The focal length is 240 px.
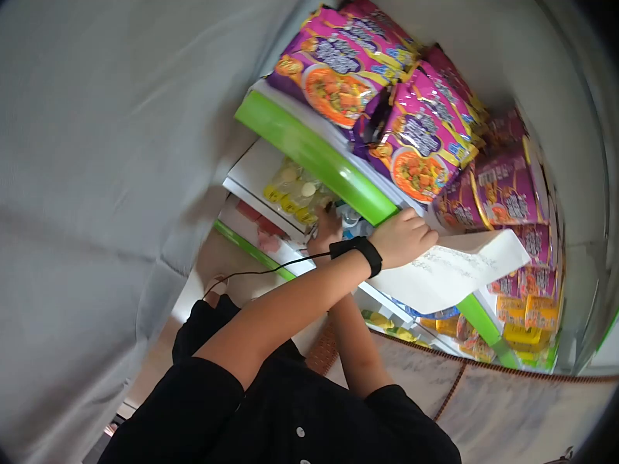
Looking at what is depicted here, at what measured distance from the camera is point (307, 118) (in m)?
0.307

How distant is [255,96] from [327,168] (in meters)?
0.151

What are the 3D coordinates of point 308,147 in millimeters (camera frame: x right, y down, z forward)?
(0, -121, 329)

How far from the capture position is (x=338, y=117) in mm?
296

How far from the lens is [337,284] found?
329mm

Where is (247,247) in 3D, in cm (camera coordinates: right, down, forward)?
(-32.4, 7.9, 121.3)

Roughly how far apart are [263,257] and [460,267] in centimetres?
99.5

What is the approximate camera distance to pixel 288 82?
271 mm

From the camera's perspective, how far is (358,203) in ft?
1.193

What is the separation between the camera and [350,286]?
341 mm

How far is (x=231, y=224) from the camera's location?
1165mm

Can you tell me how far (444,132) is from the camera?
29.1 centimetres

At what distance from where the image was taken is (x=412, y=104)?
269 mm

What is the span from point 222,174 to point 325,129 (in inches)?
17.43

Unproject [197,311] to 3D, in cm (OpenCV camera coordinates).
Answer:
(-36.8, 27.0, 70.2)

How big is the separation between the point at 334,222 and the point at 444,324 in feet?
2.103

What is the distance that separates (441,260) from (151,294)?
2.197 feet
